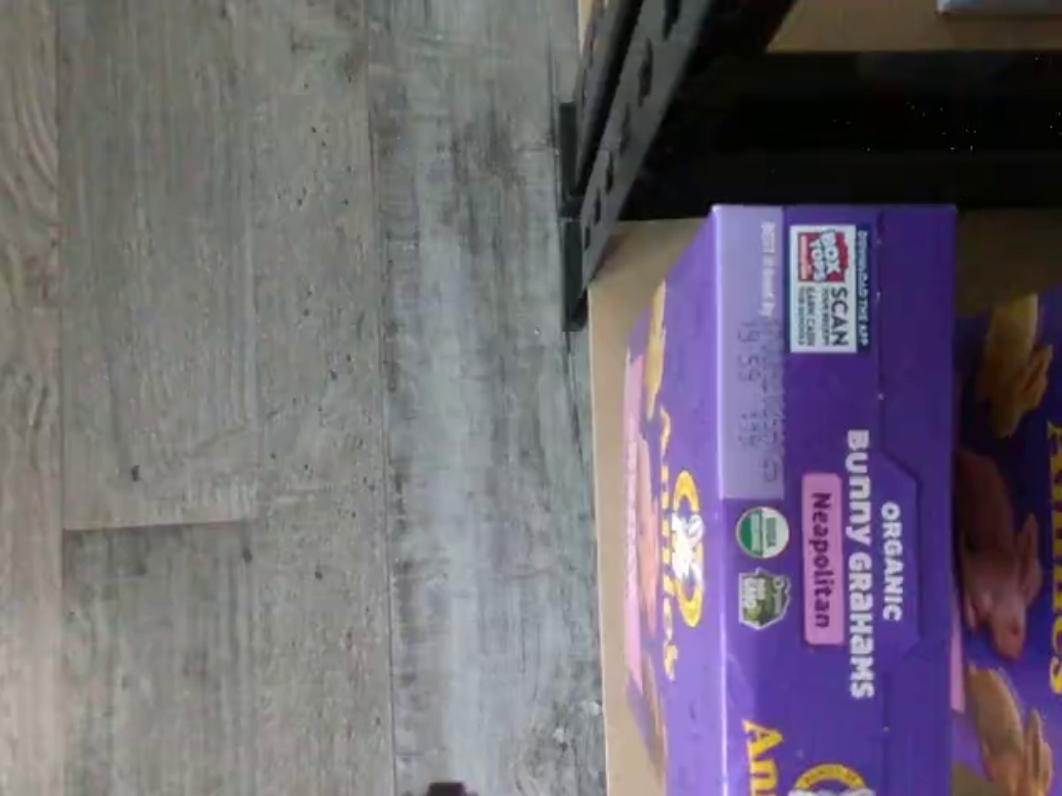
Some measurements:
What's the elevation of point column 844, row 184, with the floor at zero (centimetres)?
11.9 centimetres
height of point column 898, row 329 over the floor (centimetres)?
27.5 centimetres
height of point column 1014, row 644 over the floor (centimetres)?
19.3 centimetres
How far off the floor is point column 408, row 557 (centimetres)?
0.0 centimetres
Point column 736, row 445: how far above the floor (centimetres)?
27.3 centimetres
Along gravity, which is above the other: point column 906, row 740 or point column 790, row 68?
point column 906, row 740
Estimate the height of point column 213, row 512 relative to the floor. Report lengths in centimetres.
0.0 centimetres
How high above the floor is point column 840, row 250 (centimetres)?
27.6 centimetres
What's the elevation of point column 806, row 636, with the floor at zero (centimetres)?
27.4 centimetres
